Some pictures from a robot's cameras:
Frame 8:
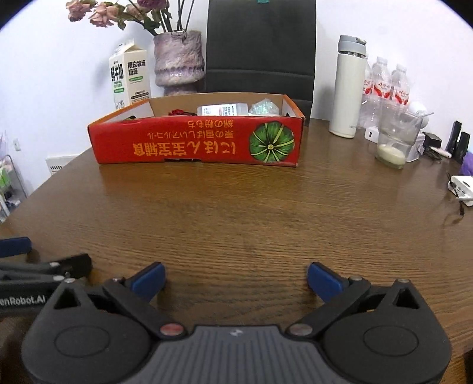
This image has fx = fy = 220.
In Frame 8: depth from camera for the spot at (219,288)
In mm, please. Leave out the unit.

144

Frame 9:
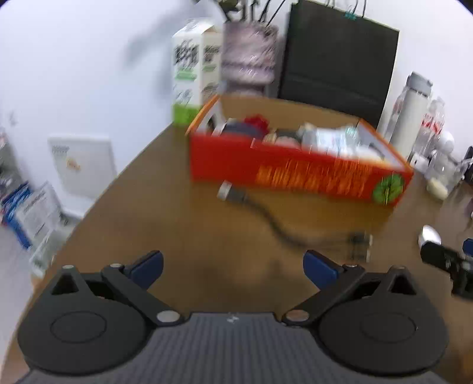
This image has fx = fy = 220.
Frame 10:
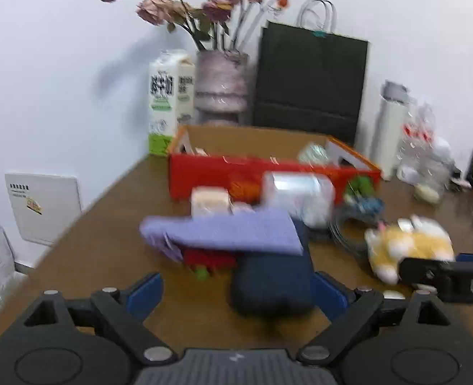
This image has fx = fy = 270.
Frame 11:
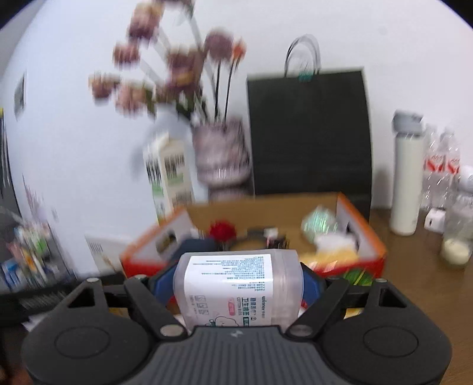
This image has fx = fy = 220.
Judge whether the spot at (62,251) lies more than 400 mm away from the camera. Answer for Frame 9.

Nope

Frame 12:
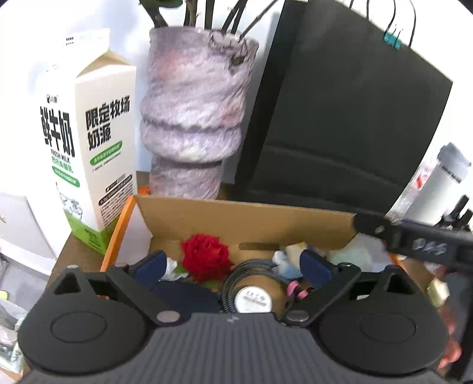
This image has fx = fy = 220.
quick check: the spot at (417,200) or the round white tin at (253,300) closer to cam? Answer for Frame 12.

round white tin at (253,300)

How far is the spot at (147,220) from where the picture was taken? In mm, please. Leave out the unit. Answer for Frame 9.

225

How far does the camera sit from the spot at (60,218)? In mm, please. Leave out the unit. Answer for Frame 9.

1044

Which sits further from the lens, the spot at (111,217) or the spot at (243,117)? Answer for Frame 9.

spot at (243,117)

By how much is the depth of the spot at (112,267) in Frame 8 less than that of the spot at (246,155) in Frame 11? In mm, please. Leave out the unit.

335

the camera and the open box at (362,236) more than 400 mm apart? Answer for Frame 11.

Nope

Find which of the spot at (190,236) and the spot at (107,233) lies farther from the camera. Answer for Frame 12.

spot at (190,236)

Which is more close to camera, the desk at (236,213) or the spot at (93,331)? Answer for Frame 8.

spot at (93,331)

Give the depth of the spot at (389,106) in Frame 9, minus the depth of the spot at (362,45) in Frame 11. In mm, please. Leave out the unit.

142

